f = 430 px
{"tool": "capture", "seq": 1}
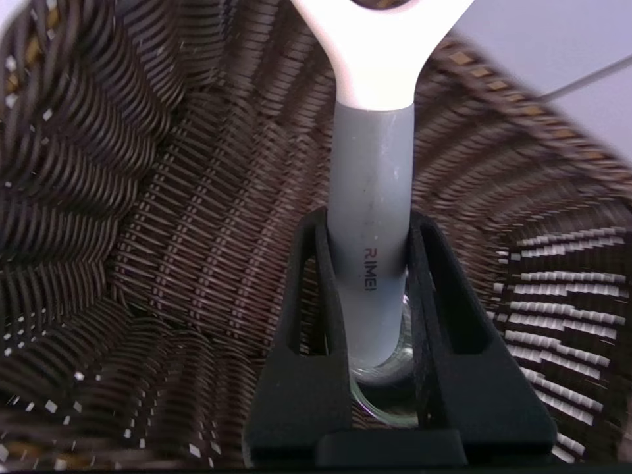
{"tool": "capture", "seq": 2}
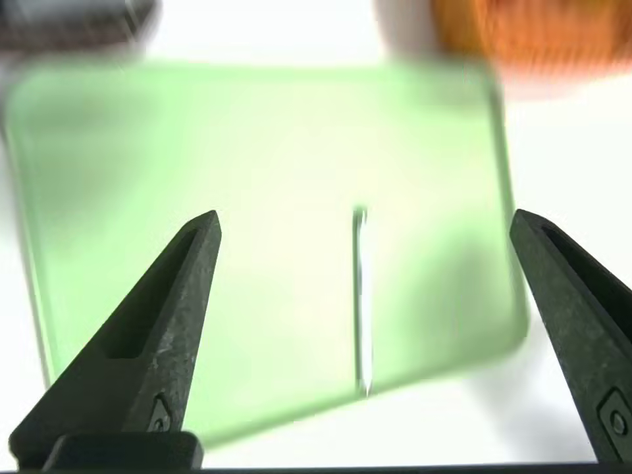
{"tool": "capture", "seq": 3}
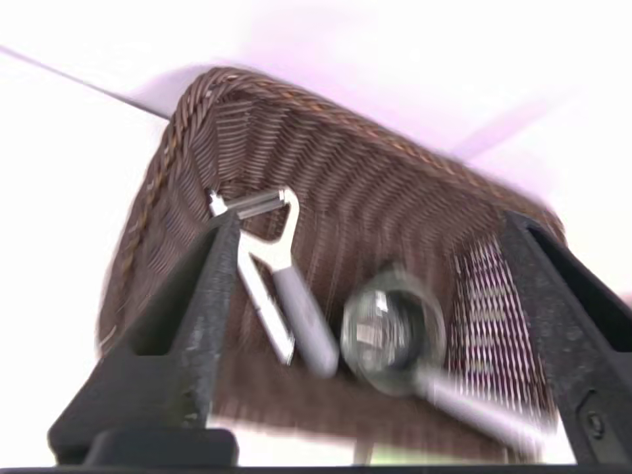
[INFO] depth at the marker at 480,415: 28.7cm
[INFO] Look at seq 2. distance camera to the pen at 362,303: 33.7cm
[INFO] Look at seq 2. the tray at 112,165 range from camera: 28.5cm
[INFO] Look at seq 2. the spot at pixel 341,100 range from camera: 33.9cm
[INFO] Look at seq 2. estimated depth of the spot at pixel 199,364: 30.0cm
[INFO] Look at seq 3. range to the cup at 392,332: 35.2cm
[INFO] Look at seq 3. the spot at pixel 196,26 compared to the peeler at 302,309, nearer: the spot at pixel 196,26
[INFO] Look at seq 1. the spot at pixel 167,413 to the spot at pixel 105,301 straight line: 7.2cm
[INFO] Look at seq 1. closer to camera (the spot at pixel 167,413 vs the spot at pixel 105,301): the spot at pixel 167,413
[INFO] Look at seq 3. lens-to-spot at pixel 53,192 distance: 31.8cm
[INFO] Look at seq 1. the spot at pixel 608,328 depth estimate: 22.3cm
